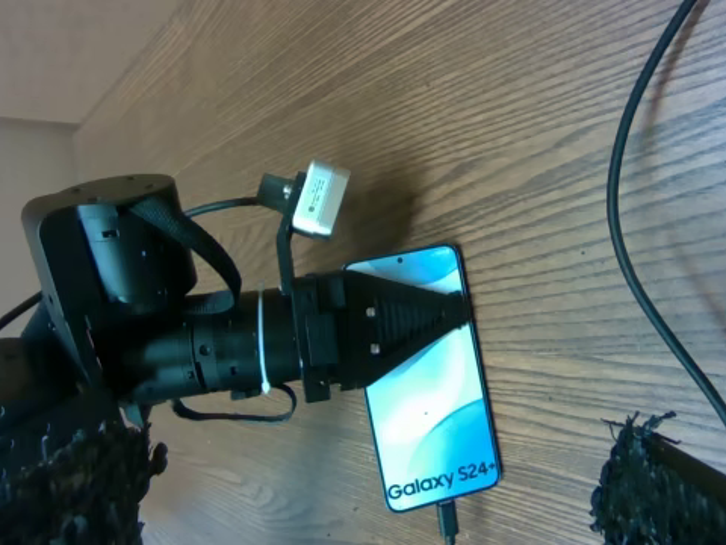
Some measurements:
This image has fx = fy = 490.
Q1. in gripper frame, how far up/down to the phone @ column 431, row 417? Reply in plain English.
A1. Move the gripper 5.6 inches down.

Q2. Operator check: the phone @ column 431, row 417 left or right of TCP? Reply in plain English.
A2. Right, as far as I can tell.

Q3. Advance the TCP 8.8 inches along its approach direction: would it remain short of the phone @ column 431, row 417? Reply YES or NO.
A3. NO.

